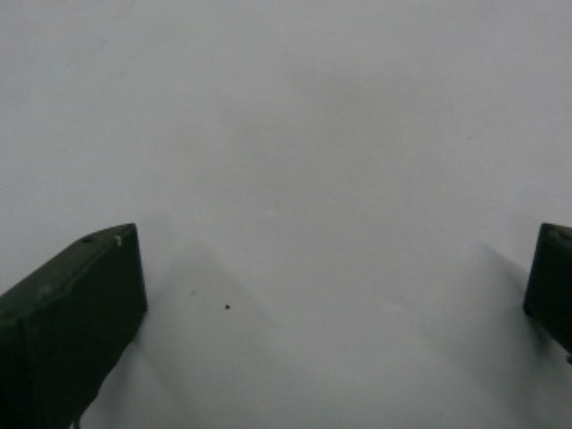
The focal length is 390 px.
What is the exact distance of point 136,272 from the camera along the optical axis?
84 millimetres

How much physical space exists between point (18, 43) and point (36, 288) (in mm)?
121

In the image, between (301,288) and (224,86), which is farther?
(224,86)

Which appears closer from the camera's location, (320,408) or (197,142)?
(320,408)

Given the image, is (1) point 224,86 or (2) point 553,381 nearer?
(2) point 553,381

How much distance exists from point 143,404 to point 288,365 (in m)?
0.035

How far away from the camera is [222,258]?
10.5 centimetres

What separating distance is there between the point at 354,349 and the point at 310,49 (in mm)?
100

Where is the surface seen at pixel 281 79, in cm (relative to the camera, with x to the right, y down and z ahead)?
(-0.1, -4.5, 13.0)

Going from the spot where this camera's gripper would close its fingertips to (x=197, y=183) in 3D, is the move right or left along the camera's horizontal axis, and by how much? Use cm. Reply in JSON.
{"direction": "left", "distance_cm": 3.9}

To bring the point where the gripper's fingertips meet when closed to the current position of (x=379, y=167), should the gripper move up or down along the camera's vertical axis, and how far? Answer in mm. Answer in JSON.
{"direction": "up", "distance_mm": 23}

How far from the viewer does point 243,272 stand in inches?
4.06

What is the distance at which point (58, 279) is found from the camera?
2.56 inches

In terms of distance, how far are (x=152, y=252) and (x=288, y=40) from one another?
8.7cm

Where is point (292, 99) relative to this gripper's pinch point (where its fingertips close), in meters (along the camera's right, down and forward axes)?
(-0.011, -0.046, 0.014)

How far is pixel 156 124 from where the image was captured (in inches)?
4.88

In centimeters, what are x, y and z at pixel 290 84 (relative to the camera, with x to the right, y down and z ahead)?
(0.2, -4.3, 12.9)

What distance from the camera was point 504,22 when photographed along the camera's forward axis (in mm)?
137

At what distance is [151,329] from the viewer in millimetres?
98

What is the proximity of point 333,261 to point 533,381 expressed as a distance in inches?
2.17

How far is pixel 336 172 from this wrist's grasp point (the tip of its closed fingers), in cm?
2.1

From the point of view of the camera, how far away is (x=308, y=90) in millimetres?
127

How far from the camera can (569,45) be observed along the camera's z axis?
13.2 cm

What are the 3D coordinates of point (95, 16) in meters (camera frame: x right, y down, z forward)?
(-0.071, -0.074, 0.146)

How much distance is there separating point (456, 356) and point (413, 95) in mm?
80
